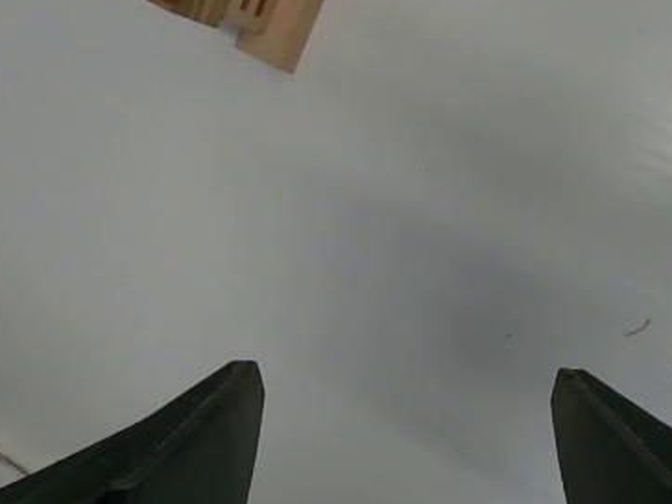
need distance the spot at pixel (x=392, y=130) to the spot at pixel (x=23, y=307)
1: 14.9 inches
2: 9.2 inches
2
What's the distance from my viewpoint to the spot at pixel (x=388, y=143)?
1: 22.8 inches
2: 12.1 inches
2
The spot at pixel (x=224, y=484) — depth?
1: 9.0 inches
2: 4.9 inches
2
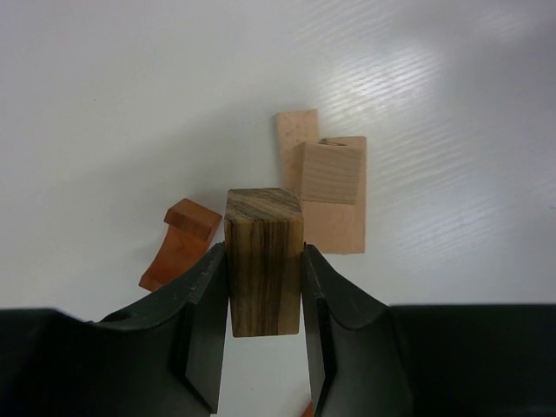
need distance the spot at pixel (x=331, y=368) to the spot at pixel (x=78, y=134)
1: 32.6 inches
2: 17.2 inches
3: 9.0 inches
3
What's the distance from my viewpoint to the spot at pixel (x=331, y=368)?
1: 1.7 inches
2: 0.7 inches
3: 1.1 inches
4: 2.6 inches
4
The spot at pixel (x=43, y=41) — depth?
1: 1.8 inches
2: 3.9 inches
3: 0.8 inches
4: 8.3 inches
4
